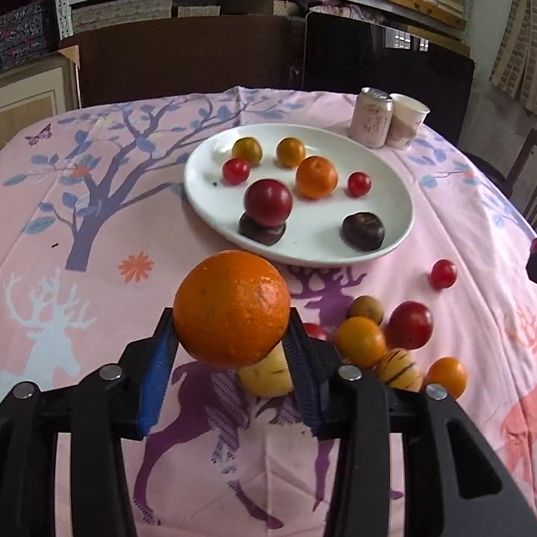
To pick up the orange fruit @ <232, 305>, how wide is it across, in inches?
about 1.7 inches

Which has the lower depth value, the white paper cup or the orange fruit @ <232, 305>?
the orange fruit

